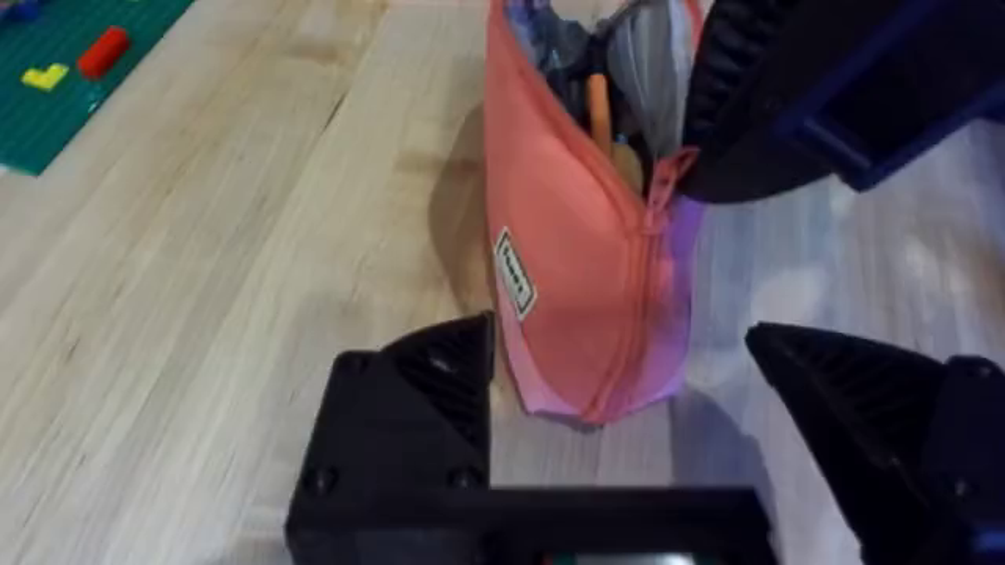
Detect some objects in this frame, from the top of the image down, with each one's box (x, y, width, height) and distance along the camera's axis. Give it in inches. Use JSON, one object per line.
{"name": "red toy brick", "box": [77, 27, 53, 53], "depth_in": 12.5}
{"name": "yellow toy brick", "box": [22, 64, 47, 29], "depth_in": 12.3}
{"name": "orange pen", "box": [587, 74, 25, 83], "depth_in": 11.7}

